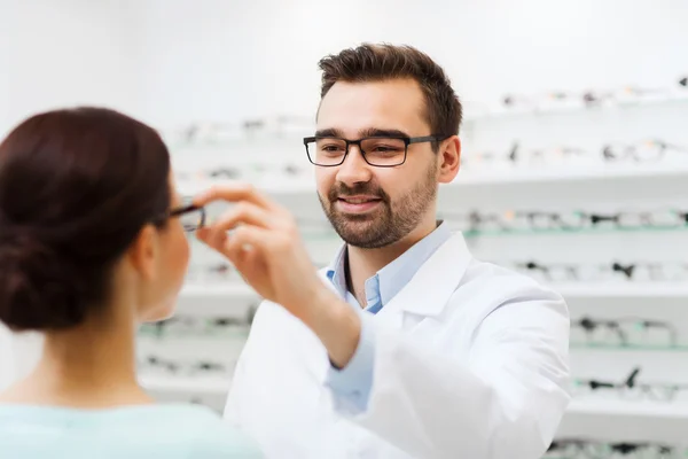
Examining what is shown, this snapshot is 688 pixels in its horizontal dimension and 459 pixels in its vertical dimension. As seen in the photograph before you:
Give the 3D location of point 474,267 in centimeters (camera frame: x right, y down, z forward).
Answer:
(22, 7, 133)

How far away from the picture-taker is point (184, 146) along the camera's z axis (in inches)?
129

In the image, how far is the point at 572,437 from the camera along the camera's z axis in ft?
8.84

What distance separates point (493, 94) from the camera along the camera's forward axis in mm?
2850

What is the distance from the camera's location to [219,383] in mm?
2953

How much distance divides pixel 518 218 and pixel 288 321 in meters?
1.57

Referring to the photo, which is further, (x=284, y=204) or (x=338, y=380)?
(x=284, y=204)

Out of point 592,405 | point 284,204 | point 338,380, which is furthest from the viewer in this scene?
point 284,204

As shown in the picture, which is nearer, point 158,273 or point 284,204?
point 158,273

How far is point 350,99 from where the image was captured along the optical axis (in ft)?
4.41

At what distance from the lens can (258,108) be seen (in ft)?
10.7

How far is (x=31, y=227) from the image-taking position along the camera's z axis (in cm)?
69

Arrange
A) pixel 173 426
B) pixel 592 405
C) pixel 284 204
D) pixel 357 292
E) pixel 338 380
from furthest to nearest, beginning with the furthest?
pixel 284 204 → pixel 592 405 → pixel 357 292 → pixel 338 380 → pixel 173 426

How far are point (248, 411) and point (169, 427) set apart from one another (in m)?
0.64

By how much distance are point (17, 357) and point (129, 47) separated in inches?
56.7

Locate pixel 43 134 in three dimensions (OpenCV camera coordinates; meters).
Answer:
(-0.27, -0.09, 0.71)

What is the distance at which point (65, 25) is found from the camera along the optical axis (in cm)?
312

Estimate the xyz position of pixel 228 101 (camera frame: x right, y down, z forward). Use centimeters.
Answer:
(-49, -54, 330)

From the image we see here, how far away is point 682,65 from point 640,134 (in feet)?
0.86

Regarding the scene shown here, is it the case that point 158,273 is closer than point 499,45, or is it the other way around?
point 158,273

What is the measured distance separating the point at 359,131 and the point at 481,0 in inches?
71.3

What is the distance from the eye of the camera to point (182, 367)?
3.21 meters

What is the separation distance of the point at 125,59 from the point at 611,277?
2.22m
